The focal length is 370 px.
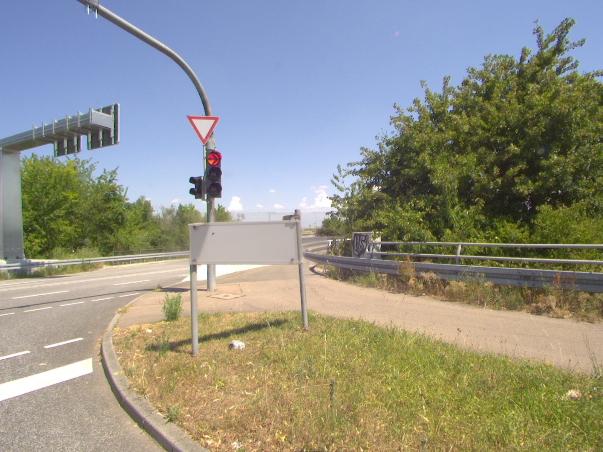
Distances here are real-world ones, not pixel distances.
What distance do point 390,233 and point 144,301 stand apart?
20.7 feet

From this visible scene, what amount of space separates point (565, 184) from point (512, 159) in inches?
53.0

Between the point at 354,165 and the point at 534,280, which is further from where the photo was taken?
the point at 354,165

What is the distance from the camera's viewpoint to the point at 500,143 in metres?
9.70

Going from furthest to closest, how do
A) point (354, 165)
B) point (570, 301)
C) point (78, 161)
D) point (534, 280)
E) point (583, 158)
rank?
point (78, 161) → point (354, 165) → point (583, 158) → point (534, 280) → point (570, 301)

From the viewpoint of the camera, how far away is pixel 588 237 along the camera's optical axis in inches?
275

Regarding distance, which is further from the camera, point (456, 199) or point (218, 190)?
point (218, 190)

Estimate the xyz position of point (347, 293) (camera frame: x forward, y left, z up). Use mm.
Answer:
(8287, -1049, -1475)

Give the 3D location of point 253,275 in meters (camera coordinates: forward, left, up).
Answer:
(13.48, 1.75, -1.75)

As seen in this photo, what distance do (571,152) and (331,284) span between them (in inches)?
242

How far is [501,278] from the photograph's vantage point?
6744mm

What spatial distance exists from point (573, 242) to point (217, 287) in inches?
331

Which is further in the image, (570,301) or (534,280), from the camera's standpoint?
(534,280)

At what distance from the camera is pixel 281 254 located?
4.85 metres

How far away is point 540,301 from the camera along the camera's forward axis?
616cm

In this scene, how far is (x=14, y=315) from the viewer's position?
7.58 metres

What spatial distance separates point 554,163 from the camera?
823 cm

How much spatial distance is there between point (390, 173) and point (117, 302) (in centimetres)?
867

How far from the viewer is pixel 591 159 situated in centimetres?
866

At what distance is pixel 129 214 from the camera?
115 feet

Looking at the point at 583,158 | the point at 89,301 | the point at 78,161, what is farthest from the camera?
the point at 78,161

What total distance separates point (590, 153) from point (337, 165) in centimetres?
1153

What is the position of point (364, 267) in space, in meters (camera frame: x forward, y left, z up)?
(9.80, -1.68, -1.07)
